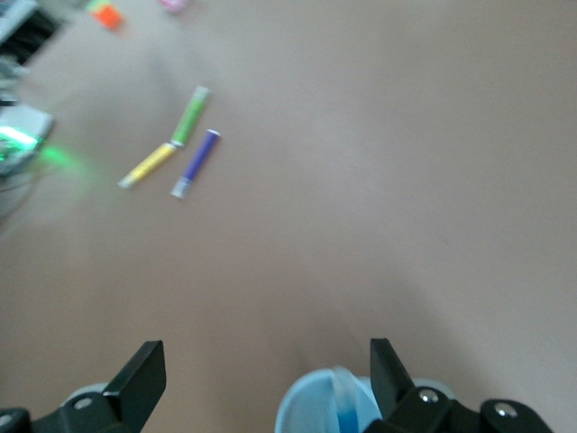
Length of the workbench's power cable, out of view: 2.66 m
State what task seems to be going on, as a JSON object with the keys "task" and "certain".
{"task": "possibly picking up markers and putting them in a cup", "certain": false}
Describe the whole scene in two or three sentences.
A smooth, brownish-grey surface is seen from above, with a few slim green, yellow and blue marker-like sticks lying towards the upper left. Black gripper fingers reach in from the bottom edge, near a light blue cup-like object. Some electronic equipment with a glowing green light is partly visible at the left edge, and small orange and pink items sit near the top.
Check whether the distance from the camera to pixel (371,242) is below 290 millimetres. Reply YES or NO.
NO
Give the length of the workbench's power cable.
2.66 m
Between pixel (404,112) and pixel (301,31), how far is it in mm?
Pixel (301,31) and pixel (404,112) sit about 300 millimetres from each other.
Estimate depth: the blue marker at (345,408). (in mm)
The blue marker at (345,408) is at a depth of 264 millimetres.
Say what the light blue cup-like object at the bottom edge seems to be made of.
Probably plastic
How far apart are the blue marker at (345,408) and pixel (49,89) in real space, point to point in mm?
A string stretched from the blue marker at (345,408) to pixel (49,89) would measure 1394 millimetres.
